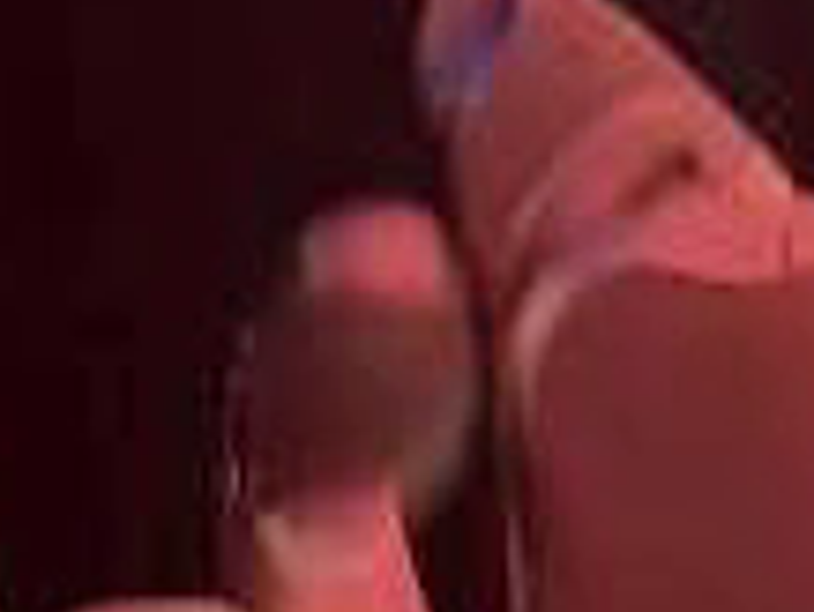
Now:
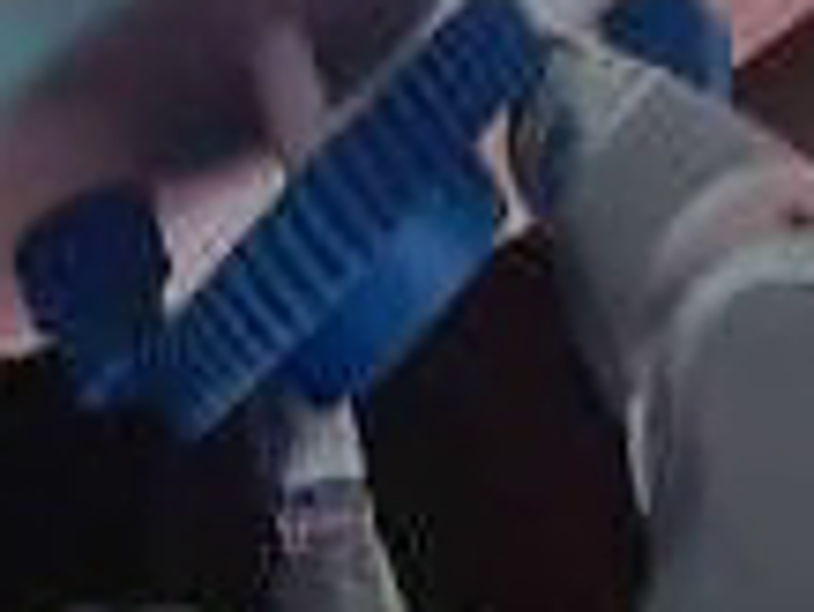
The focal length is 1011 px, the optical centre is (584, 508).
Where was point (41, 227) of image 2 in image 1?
out of view
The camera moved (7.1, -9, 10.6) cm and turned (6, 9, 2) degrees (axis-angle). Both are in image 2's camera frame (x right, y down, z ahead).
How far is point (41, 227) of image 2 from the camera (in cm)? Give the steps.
In image 1: out of view, so can't triangulate
Depth by eye ≈ 12.5 cm
